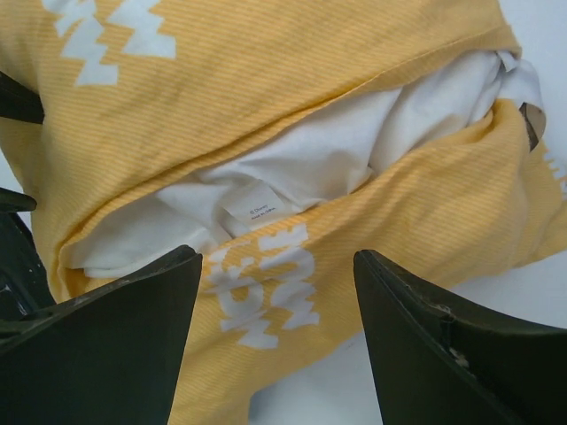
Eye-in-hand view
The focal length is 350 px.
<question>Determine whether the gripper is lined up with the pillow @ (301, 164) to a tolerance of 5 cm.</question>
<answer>Yes.</answer>
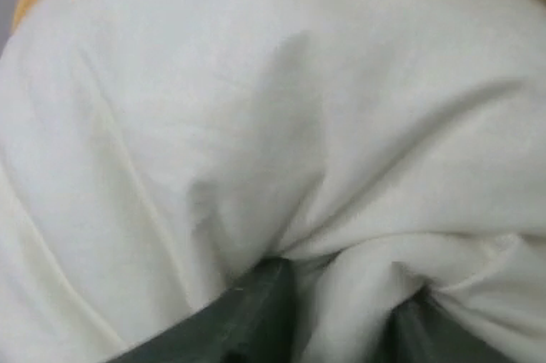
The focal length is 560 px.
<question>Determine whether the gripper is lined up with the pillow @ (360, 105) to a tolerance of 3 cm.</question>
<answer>No.</answer>
